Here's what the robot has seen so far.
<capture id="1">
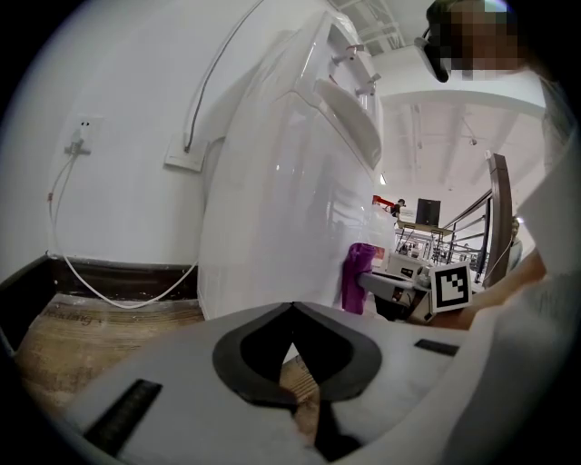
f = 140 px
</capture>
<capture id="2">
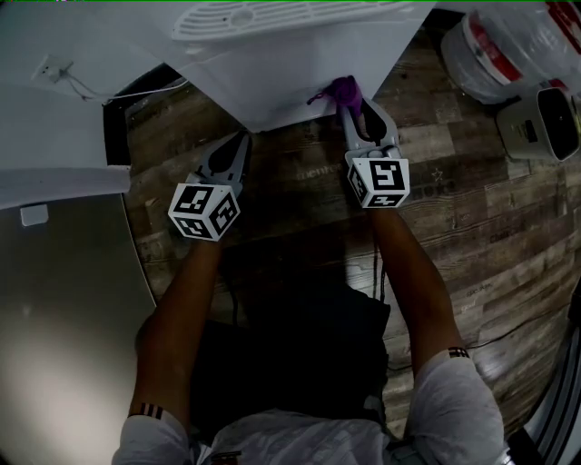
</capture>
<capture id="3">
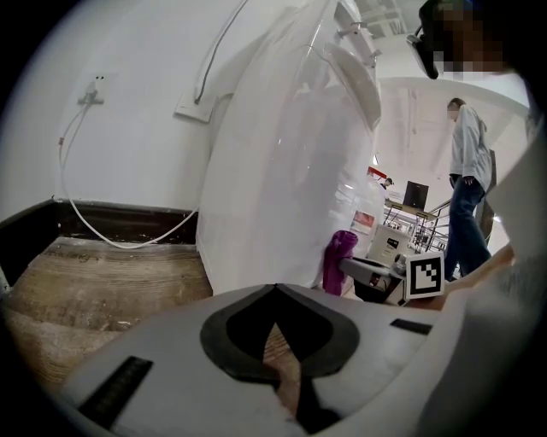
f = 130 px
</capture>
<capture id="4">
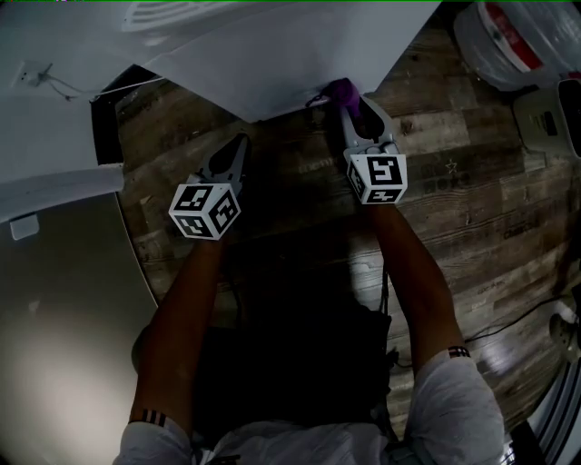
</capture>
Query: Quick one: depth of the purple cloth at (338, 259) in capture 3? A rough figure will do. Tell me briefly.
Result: Somewhere near 235 mm.
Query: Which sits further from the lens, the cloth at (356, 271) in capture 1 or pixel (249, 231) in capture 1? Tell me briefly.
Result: The cloth at (356, 271) in capture 1 is more distant.
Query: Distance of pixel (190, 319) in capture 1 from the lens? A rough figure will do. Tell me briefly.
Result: 236 mm.
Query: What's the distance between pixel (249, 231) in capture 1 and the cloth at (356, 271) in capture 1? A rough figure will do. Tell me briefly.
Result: Around 211 mm, point to point.
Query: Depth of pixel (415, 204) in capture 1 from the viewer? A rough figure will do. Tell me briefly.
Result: About 4459 mm from the camera.
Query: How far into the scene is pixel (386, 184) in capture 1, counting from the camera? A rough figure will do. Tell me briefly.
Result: I'd estimate 5135 mm.
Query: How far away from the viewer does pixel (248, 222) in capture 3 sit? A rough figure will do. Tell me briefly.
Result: Roughly 124 mm from the viewpoint.
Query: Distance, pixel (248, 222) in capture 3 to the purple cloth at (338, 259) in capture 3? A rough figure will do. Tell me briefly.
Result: Best guess: 207 mm.
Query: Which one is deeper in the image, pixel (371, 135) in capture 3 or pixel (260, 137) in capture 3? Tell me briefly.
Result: Pixel (371, 135) in capture 3 is the more distant one.
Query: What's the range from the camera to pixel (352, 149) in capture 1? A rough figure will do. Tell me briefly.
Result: Estimated at 192 mm.
